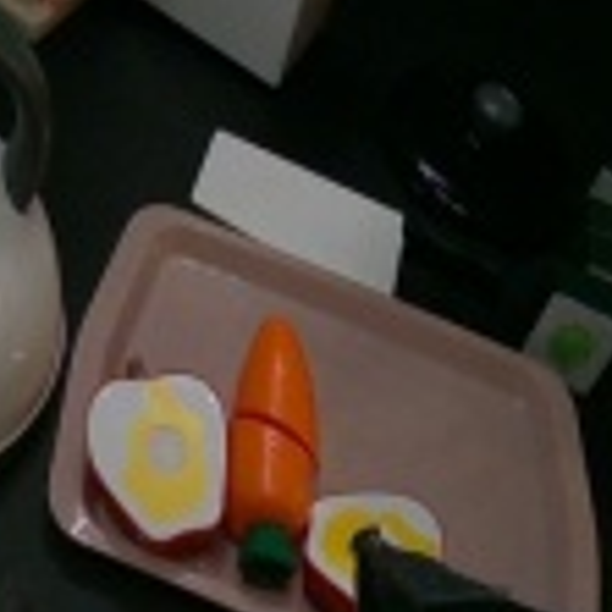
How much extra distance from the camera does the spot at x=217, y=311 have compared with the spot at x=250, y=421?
2.4 in.

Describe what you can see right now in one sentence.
A pinkish tray on a dark surface holds a toy carrot and two halves of a toy apple, with a dark gripper tip over one half and a pale rounded object with a dark handle at the left.

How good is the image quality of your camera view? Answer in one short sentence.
The picture is dim and rather blurry.

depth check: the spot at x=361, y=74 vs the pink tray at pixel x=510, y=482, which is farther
Looks like the spot at x=361, y=74.

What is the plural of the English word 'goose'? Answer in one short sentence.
The plural of 'goose' is 'geese'.

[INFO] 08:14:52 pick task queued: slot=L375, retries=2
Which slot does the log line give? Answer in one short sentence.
The slot is L375.

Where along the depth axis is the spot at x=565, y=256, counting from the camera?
I'd say 15.6 in.

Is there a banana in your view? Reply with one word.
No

